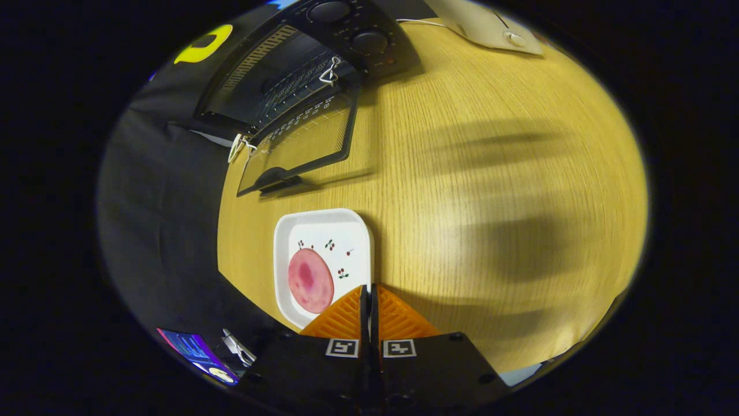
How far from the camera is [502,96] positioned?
113mm

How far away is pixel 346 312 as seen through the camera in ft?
0.33

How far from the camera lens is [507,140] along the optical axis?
4.44 inches

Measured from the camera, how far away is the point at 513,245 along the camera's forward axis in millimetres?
103

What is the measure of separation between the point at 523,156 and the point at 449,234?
97mm

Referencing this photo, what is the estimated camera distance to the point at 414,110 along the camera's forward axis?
16.4cm

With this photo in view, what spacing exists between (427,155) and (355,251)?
0.12 meters

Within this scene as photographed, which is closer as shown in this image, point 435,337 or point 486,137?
point 435,337

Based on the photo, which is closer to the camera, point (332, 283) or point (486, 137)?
point (486, 137)

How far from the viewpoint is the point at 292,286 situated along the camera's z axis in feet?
0.64

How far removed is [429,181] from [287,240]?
182 millimetres

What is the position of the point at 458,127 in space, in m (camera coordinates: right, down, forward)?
(0.074, -0.085, 0.138)

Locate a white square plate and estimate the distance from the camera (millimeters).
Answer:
(340, 231), 178 millimeters

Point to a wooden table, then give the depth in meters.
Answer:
(491, 190), 0.118 meters

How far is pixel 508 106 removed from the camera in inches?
4.34

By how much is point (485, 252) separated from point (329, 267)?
143 mm

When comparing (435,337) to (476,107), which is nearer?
(435,337)

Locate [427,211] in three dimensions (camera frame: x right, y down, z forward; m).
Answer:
(0.042, 0.001, 0.143)

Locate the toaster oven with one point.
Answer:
(300, 63)

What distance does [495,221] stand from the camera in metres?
0.11
